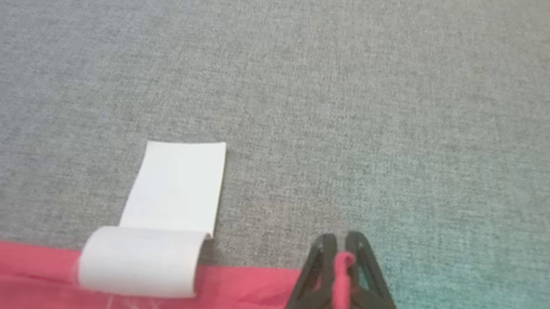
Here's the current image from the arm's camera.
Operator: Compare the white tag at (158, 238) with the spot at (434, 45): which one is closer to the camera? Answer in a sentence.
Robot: Out of the white tag at (158, 238) and the spot at (434, 45), closest to the camera is the white tag at (158, 238).
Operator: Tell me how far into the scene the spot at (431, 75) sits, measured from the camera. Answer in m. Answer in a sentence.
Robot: The spot at (431, 75) lies at roughly 0.141 m from the camera.
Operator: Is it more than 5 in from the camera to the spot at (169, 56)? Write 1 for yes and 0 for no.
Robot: 1
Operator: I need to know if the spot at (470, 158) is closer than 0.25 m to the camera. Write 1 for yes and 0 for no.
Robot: 1
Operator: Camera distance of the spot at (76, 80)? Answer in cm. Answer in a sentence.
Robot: The distance between the lens and the spot at (76, 80) is 14.9 cm.
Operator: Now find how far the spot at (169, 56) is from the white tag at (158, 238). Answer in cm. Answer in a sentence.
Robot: A string stretched from the white tag at (158, 238) to the spot at (169, 56) would measure 8.4 cm.
